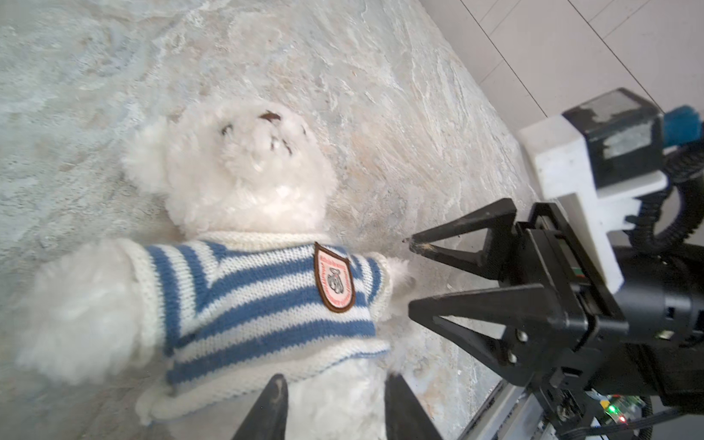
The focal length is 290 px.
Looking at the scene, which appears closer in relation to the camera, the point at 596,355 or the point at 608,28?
the point at 596,355

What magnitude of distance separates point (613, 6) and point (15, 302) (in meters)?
0.811

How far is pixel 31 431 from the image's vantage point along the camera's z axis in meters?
0.138

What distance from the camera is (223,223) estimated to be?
0.162 metres

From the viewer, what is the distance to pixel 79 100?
21.8cm

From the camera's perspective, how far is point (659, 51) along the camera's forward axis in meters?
0.486

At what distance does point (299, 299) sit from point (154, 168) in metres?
0.129

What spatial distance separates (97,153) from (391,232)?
0.272m

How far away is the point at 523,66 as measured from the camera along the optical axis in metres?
0.616

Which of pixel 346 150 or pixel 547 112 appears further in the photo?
pixel 547 112

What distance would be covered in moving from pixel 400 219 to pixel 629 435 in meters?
0.370

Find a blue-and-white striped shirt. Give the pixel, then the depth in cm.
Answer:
[249,301], 13.8 cm

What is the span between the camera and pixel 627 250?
0.572ft

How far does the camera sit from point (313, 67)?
1.255ft

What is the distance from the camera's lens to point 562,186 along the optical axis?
0.143 meters

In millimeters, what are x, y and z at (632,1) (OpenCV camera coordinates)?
(445, -326, 493)

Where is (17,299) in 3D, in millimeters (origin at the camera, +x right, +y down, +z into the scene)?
(-196, 43, 155)

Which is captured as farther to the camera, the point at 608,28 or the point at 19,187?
the point at 608,28
